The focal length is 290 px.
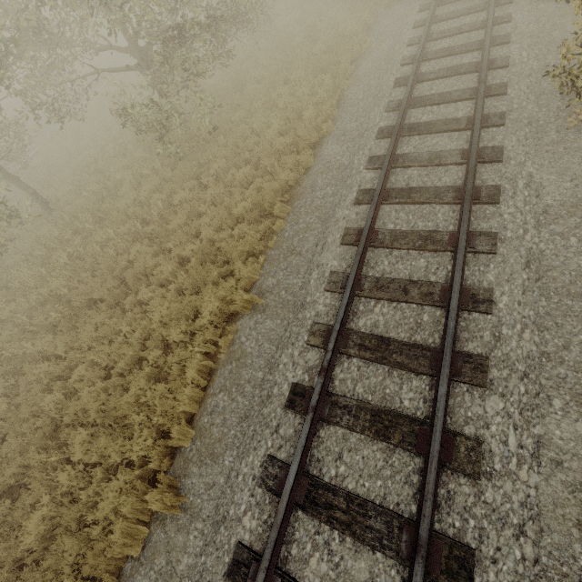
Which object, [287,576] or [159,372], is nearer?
[287,576]

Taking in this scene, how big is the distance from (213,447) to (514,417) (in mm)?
4160

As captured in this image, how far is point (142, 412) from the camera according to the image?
5.75m

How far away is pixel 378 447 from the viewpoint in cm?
372

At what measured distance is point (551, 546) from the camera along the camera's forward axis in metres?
2.92

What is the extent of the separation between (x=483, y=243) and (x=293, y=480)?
4427mm

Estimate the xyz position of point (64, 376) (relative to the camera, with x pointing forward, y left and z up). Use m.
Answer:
(7.35, 5.73, -2.15)

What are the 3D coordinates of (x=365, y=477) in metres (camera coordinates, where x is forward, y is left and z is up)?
(3.61, -0.92, -2.32)

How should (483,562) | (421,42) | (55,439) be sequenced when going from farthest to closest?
(421,42), (55,439), (483,562)

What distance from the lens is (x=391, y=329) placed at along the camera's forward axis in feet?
14.5

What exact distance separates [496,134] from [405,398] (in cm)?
543

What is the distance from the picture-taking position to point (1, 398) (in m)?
7.06

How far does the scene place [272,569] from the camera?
3.40m

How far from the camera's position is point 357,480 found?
11.9ft

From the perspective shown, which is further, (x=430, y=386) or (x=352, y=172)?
(x=352, y=172)

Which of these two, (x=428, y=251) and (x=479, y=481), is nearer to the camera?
(x=479, y=481)

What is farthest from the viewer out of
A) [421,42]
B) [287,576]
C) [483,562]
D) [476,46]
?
[421,42]

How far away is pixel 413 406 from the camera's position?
150 inches

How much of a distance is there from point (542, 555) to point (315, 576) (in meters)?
2.36

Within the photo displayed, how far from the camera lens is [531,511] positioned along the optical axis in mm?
3066

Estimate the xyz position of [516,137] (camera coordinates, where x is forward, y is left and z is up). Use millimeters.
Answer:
(5480, -4239, 2886)

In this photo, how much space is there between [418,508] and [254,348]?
323cm

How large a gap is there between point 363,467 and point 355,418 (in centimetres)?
57
